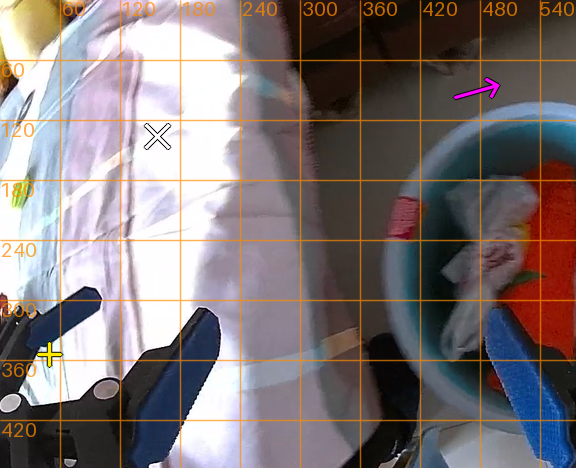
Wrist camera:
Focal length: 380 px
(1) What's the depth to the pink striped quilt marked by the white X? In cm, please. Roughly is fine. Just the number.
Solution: 31
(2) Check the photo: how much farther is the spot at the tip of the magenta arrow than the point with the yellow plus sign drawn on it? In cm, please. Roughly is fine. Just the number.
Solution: 27
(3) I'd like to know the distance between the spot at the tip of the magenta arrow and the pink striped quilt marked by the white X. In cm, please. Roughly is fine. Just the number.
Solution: 65
